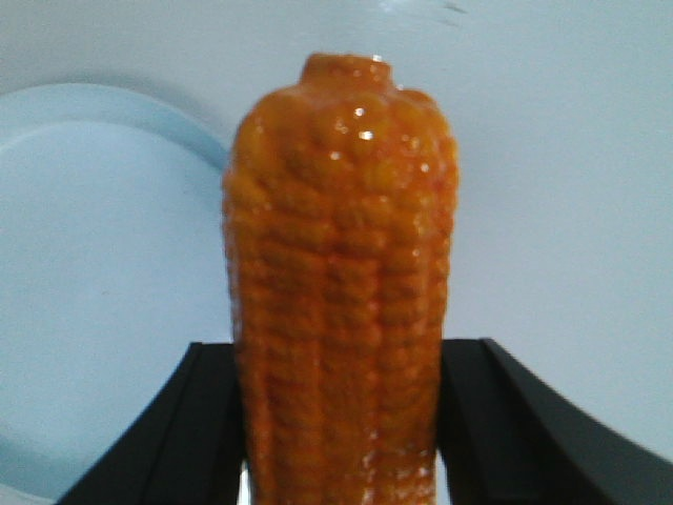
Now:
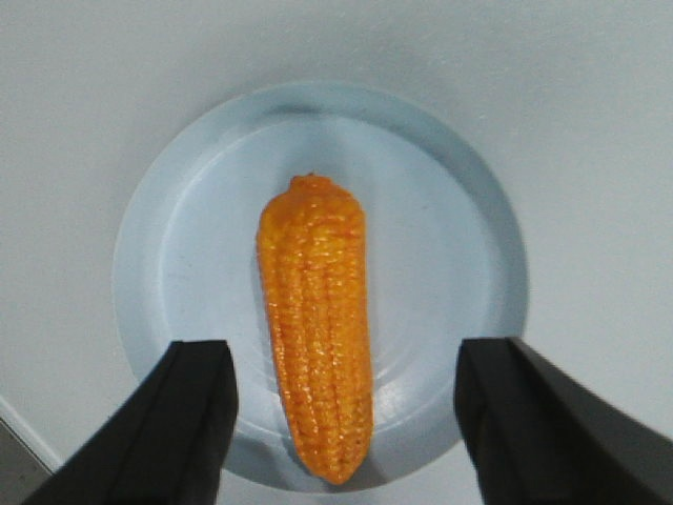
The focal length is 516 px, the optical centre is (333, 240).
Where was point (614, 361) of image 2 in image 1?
hidden
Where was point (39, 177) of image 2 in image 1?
out of view
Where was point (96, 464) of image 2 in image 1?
on the gripper
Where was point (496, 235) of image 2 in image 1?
hidden
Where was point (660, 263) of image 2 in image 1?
hidden
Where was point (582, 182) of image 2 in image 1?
hidden
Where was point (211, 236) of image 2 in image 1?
out of view
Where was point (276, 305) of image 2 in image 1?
moved
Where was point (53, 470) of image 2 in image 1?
out of view
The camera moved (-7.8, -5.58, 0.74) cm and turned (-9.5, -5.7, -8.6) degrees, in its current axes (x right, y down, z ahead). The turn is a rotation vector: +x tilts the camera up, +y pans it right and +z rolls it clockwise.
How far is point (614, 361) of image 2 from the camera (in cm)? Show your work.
Same point in image 1: hidden, so can't triangulate
Depth by eye ≈ 24.0 cm
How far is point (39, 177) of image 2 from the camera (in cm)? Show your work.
Same point in image 1: out of view, so can't triangulate
Depth by eye ≈ 24.8 cm
